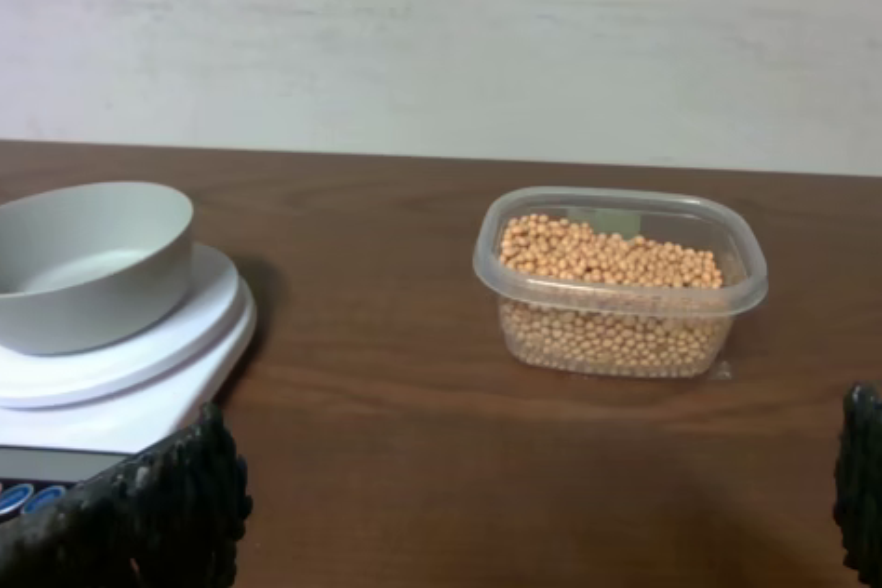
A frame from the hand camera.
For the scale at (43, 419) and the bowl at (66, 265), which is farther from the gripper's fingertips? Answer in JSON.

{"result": "bowl"}

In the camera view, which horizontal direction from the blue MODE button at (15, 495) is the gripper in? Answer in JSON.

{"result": "right"}

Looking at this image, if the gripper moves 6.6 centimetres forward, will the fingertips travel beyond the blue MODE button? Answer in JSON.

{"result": false}

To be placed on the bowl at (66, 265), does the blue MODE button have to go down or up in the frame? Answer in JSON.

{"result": "up"}

